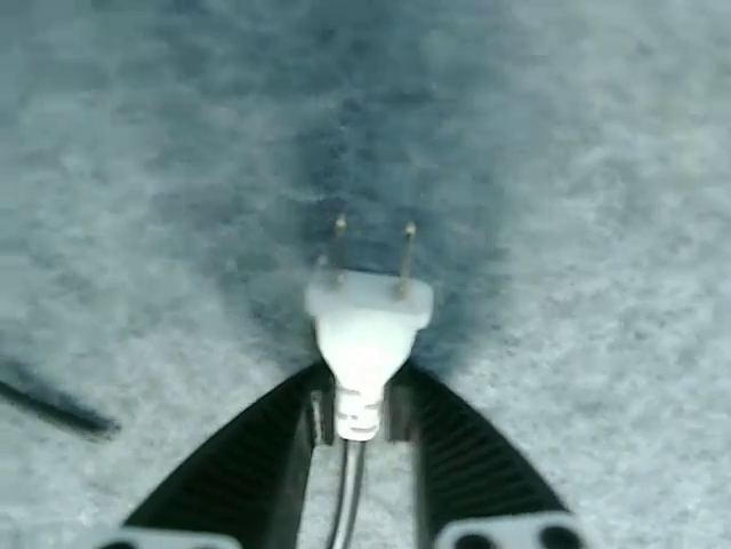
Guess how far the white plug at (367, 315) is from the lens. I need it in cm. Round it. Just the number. 9
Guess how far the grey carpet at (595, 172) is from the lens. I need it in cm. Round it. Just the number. 9
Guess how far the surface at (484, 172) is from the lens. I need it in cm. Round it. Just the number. 9
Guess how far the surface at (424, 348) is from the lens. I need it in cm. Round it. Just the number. 11
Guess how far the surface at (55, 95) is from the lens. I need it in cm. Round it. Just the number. 9
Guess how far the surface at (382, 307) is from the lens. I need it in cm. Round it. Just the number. 9
